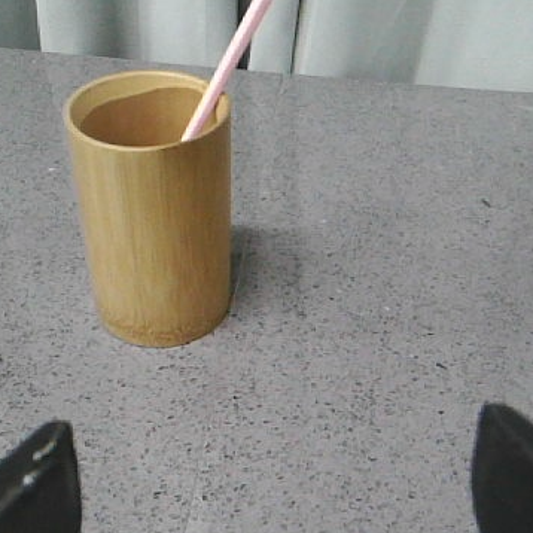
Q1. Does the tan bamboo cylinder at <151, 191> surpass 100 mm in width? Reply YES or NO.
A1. NO

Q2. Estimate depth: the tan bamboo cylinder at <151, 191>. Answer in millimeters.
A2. That's 339 mm.

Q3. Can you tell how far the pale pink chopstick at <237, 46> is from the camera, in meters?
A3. About 0.358 m.

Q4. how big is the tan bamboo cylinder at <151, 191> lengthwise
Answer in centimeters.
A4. Probably 14.7 cm.

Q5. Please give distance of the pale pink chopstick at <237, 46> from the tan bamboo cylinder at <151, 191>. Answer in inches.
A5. Around 3.3 in, point to point.

